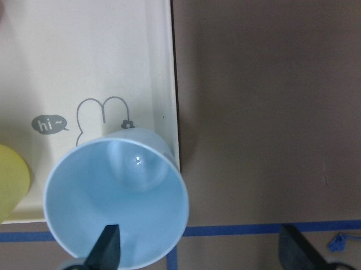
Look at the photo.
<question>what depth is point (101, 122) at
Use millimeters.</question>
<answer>212 mm.</answer>
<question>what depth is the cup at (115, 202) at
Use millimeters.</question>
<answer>196 mm.</answer>
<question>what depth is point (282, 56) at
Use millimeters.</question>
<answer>205 mm.</answer>
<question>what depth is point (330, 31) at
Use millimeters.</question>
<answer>202 mm.</answer>
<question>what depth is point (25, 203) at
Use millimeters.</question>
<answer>224 mm.</answer>
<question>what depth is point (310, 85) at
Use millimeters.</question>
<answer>211 mm.</answer>
